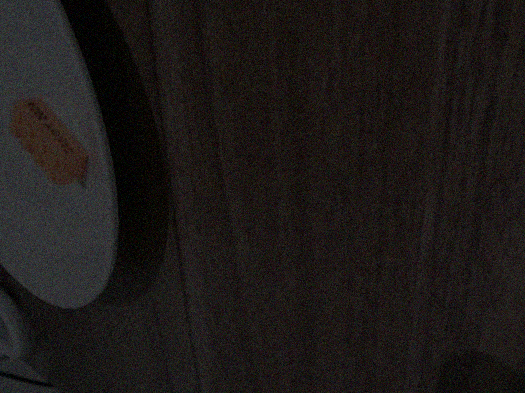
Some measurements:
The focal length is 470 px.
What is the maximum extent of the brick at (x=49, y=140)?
4.2 centimeters.

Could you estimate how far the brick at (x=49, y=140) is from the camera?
20.2 centimeters.

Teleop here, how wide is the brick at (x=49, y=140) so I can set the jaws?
1.8 centimeters.

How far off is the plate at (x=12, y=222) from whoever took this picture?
27.6 centimeters.

